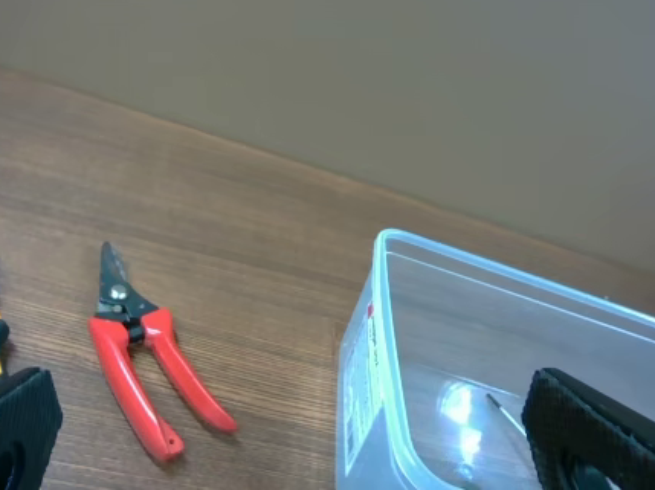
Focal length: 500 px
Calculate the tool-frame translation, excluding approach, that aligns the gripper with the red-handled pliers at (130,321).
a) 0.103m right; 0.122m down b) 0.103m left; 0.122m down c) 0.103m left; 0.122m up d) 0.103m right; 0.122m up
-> b)
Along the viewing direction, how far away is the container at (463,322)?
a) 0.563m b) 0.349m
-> b)
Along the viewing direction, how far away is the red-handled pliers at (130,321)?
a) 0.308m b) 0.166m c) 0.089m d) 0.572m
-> a)
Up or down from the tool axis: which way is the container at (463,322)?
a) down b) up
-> a)
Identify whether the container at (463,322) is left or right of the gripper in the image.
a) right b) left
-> a)
